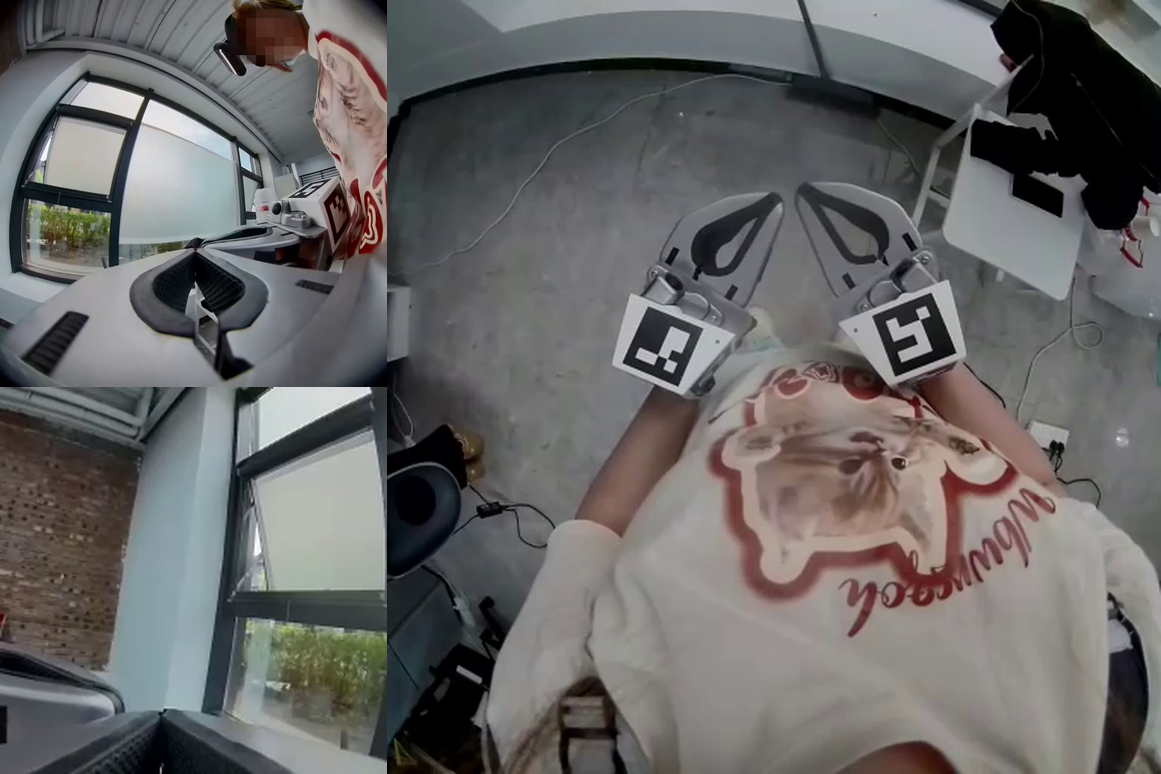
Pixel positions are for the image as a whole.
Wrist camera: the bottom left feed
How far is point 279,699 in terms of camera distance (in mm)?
1167

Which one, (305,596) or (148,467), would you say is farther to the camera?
(148,467)

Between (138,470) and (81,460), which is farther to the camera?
(138,470)

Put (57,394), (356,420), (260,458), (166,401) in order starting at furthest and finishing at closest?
(166,401) > (57,394) > (260,458) > (356,420)

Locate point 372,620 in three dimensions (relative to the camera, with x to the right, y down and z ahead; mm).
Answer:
(620, 135, 815)

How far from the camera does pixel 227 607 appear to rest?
1.450 m

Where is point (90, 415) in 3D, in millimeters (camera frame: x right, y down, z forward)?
(-850, -1410, 1880)

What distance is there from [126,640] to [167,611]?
672 mm

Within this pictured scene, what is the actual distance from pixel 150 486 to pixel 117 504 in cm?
41.6

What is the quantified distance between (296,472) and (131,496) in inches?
62.96

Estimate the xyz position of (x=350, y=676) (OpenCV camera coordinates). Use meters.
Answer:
(0.612, 0.370, 0.913)

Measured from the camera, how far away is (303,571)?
3.884 ft

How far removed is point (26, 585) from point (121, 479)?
51.44 inches

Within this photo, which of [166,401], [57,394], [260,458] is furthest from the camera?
[166,401]

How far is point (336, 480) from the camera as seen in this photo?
108.9cm

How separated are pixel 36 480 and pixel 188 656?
6.206 ft

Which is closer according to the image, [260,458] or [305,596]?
[305,596]

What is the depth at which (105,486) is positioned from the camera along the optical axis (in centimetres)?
224.8

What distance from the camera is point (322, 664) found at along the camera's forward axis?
1025 mm

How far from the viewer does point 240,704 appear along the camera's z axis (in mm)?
1369

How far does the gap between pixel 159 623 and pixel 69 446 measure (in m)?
1.829

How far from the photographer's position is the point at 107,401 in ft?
7.146

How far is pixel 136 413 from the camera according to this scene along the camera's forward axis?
6.645ft
